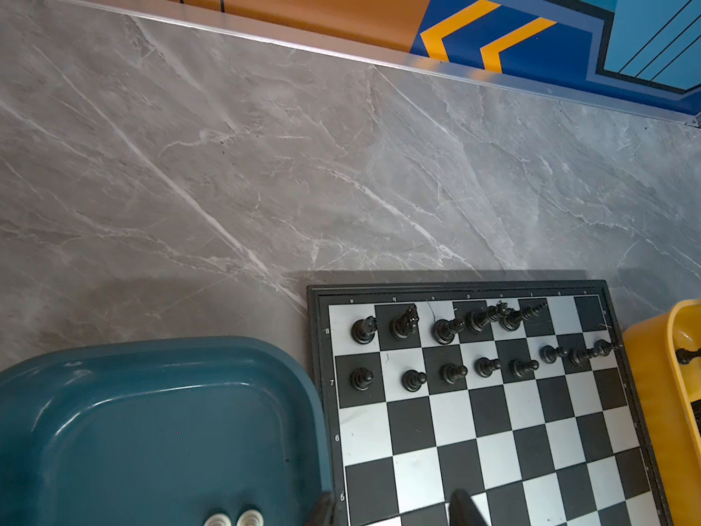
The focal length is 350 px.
To get the board at (538,441) centred in the shot as soon as possible, should the camera turn right or left?
=> right
Would the board at (538,441) get closer to the centre if the camera's view shifted right?
=> yes
